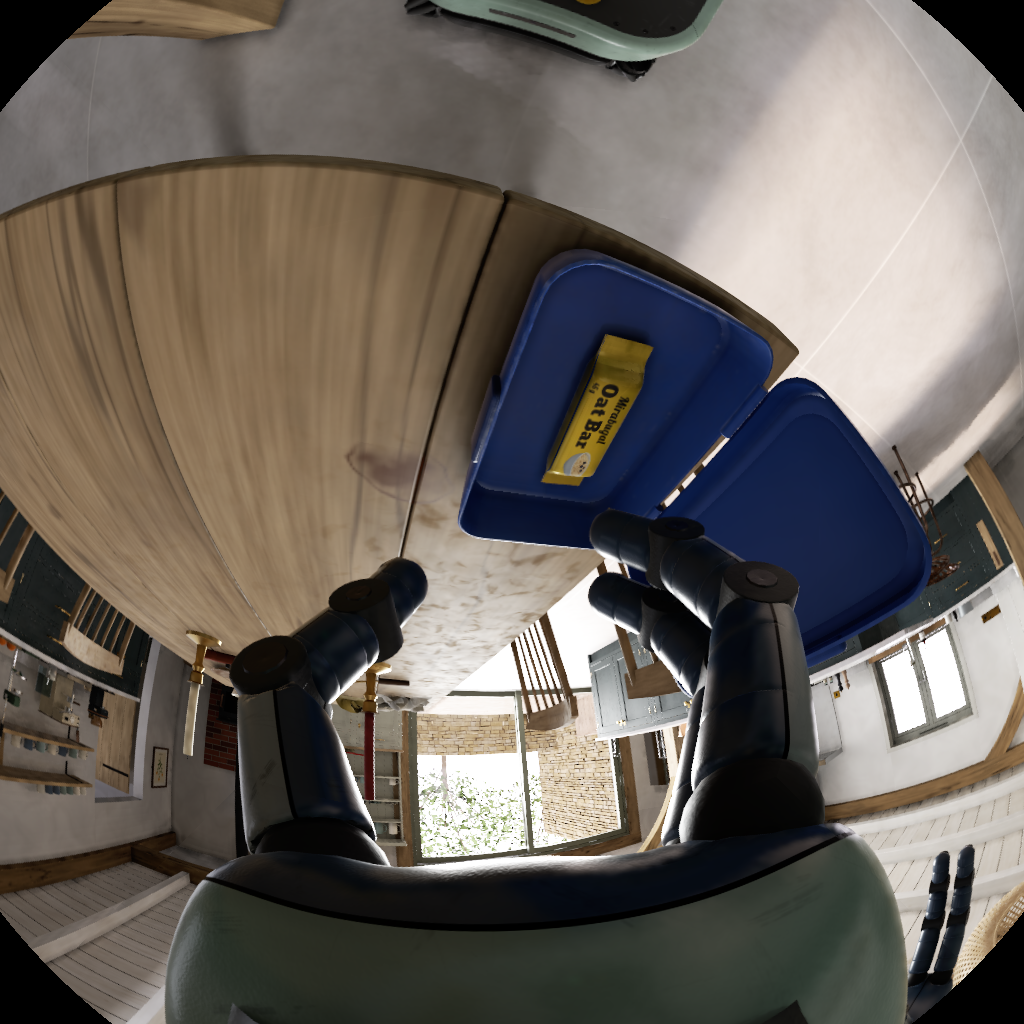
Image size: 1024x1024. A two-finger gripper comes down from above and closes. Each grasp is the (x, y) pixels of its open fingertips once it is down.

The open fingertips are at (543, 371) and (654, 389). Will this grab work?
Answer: Yes

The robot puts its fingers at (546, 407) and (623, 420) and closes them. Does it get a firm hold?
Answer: Yes

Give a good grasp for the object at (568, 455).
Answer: [[537, 405], [634, 415]]

